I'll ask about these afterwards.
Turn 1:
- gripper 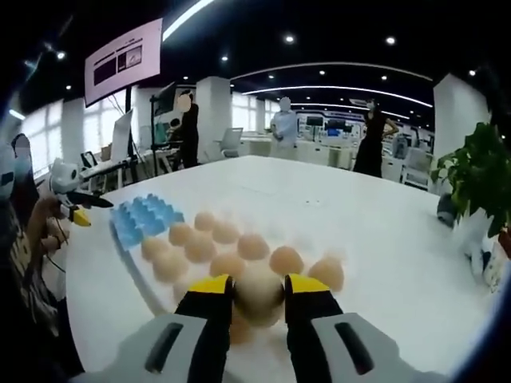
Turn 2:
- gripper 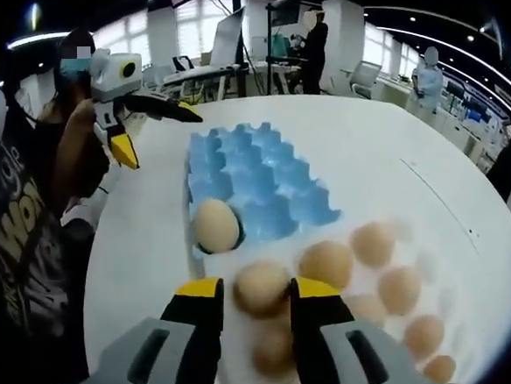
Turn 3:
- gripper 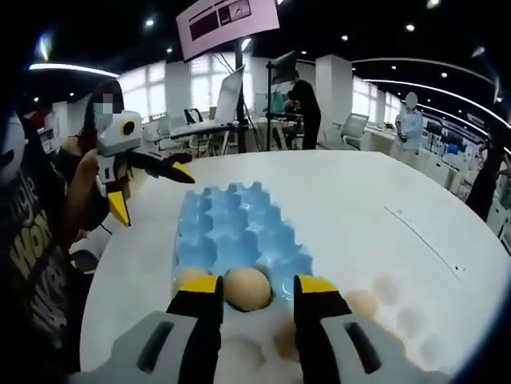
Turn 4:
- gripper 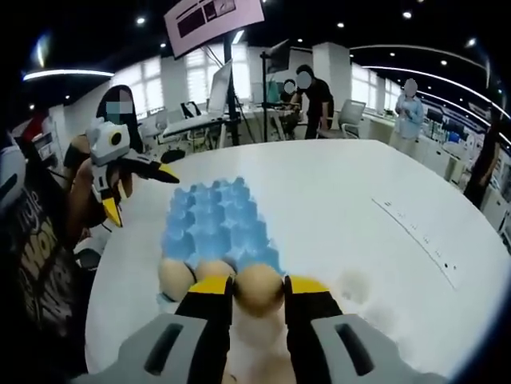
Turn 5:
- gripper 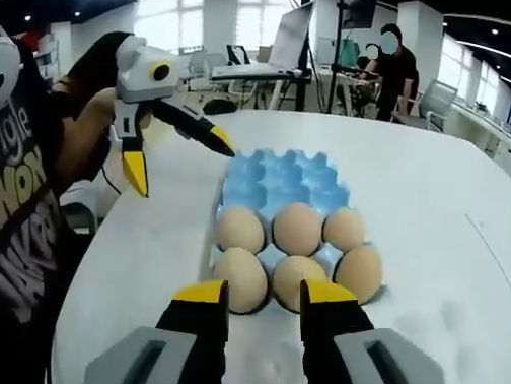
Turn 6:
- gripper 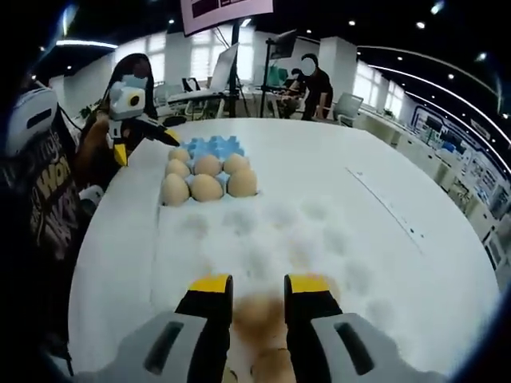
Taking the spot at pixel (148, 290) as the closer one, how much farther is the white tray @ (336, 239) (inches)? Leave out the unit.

2.6

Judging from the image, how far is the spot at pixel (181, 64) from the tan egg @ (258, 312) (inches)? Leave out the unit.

177.5

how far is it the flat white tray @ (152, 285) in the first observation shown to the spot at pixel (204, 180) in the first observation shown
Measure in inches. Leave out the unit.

20.8

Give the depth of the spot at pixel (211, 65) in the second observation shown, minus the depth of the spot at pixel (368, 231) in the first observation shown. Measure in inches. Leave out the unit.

13.4

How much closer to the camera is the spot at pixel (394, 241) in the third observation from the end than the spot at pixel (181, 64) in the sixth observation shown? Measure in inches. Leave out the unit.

99.4

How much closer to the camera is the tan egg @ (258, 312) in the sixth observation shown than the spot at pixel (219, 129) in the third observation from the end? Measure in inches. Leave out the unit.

75.9

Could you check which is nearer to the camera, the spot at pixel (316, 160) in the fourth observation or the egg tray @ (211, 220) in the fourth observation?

egg tray @ (211, 220) in the fourth observation

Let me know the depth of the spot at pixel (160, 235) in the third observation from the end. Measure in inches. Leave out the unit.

9.9

